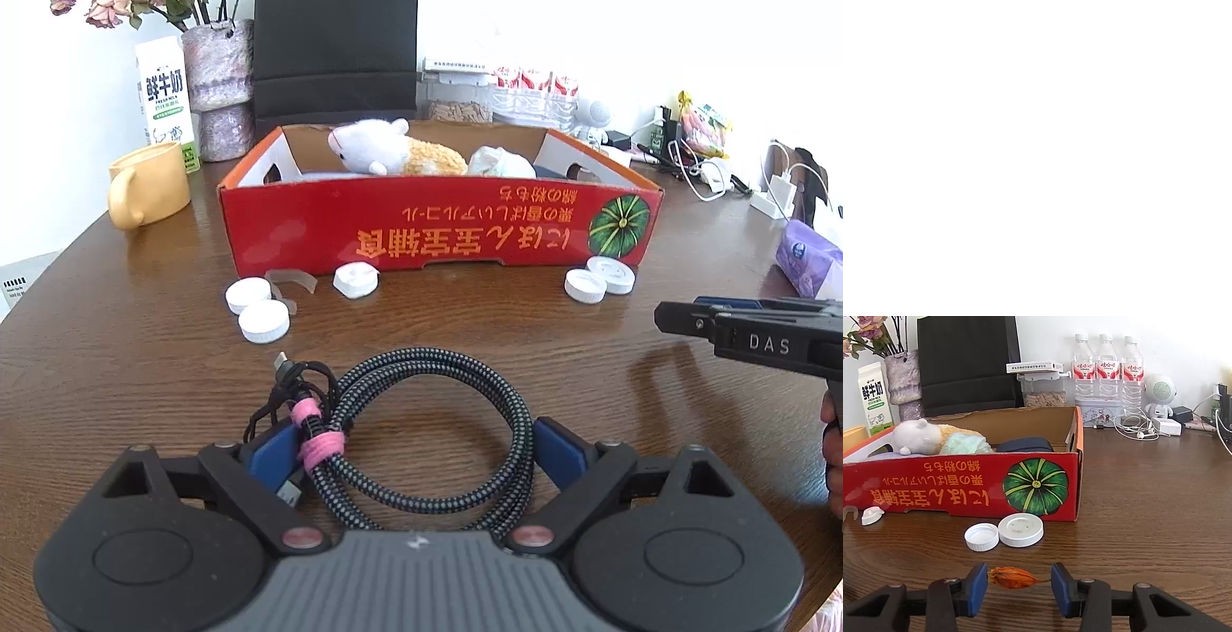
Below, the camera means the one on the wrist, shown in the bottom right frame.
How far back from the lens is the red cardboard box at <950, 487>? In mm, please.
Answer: 241 mm
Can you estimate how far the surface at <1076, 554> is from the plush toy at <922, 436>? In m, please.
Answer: 0.247 m
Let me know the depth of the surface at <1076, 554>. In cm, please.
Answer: 20.2 cm
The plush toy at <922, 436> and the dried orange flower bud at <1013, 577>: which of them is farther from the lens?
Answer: the plush toy
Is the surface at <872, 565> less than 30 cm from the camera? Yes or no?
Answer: yes
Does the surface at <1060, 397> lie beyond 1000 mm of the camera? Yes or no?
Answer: no
